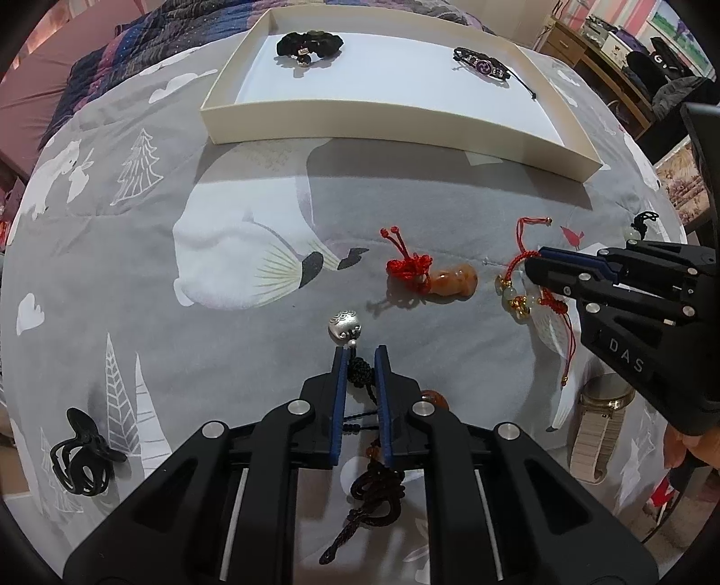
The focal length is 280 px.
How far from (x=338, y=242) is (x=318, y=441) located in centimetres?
10.5

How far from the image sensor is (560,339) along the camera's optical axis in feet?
0.476

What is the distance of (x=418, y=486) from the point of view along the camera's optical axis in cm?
11.5

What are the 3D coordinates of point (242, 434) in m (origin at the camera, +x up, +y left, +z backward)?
(-0.042, 0.034, -0.067)

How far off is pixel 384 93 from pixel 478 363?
21.2 centimetres

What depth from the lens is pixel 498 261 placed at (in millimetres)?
155

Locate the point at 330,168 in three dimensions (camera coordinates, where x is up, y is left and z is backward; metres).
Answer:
(0.074, 0.018, -0.161)

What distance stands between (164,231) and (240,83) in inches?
5.87

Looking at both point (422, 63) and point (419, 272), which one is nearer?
point (419, 272)

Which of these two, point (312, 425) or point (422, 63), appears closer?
point (312, 425)

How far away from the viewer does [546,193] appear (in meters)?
0.179

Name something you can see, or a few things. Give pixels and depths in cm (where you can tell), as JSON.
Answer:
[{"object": "bedspread", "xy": [135, 293], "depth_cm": 12.7}, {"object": "black cord pendant", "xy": [358, 374]}]

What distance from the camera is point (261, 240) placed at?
0.144 metres

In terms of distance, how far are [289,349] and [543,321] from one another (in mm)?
152

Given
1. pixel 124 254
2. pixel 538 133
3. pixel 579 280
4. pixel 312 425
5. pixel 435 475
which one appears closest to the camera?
pixel 435 475

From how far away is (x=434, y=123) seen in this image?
0.503 feet

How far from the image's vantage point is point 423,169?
168 millimetres

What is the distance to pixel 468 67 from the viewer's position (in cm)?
22.6
